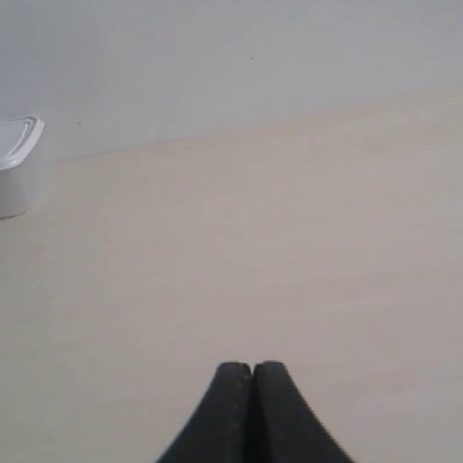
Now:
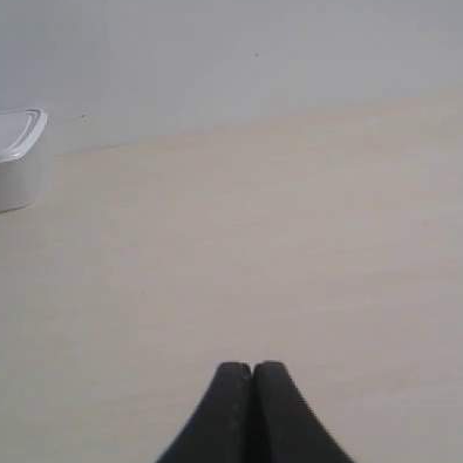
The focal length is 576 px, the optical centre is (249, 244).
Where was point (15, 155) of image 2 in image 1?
[12, 162]
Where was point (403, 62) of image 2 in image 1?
[398, 63]
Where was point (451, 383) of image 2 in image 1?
[451, 381]
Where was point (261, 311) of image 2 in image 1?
[259, 312]
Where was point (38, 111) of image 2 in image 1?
[34, 119]
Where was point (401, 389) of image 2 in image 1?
[400, 388]
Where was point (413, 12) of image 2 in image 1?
[406, 13]
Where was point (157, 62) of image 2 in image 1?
[152, 68]
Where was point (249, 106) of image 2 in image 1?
[245, 109]
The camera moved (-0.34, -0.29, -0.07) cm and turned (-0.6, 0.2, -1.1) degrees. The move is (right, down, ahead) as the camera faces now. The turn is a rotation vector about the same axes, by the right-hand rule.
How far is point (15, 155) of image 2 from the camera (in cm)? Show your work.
Match in image 1: (12, 162)
Lens distortion: small
Without the rotation = (12, 162) rotated by (0.6, -0.2, 1.1) degrees = (11, 151)
Shift in x = 11 − 15 = -4 px, too small to triangulate
Depth ≈ 56.5 cm
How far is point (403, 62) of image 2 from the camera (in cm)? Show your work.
Match in image 1: (398, 63)
Lens distortion: small
Without the rotation = (398, 63) rotated by (0.6, -0.2, 1.1) degrees = (400, 59)
Shift in x = 400 − 403 = -3 px, too small to triangulate
Depth ≈ 67.3 cm
